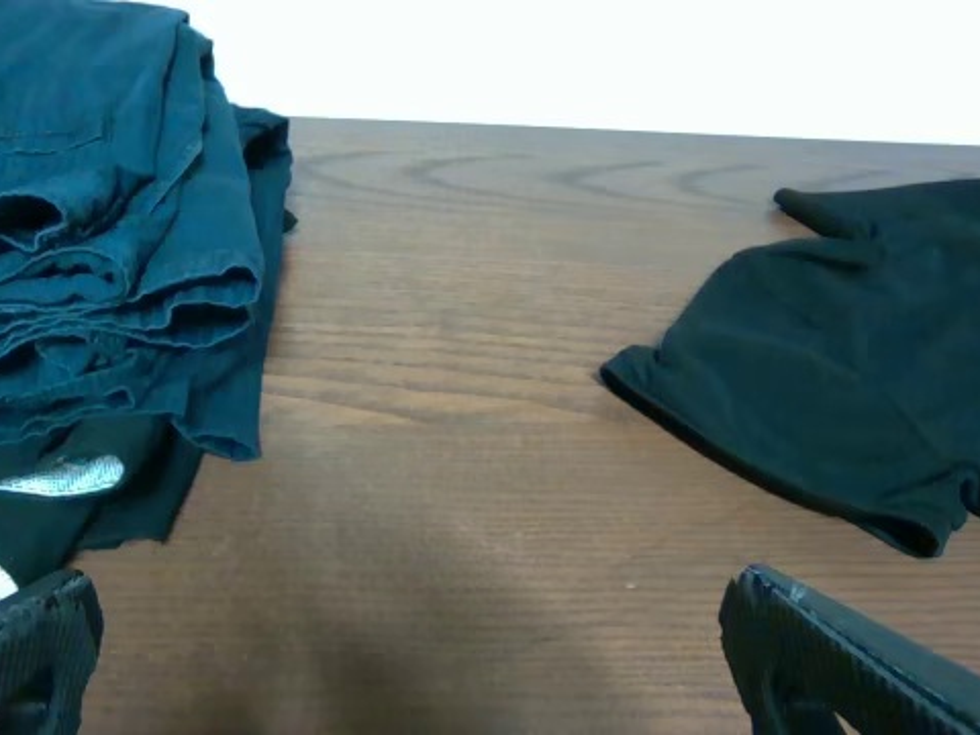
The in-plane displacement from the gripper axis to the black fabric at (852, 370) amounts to 0.219 meters right and 0.074 meters down.
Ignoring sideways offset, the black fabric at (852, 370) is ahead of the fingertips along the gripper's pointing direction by 0.226 meters.
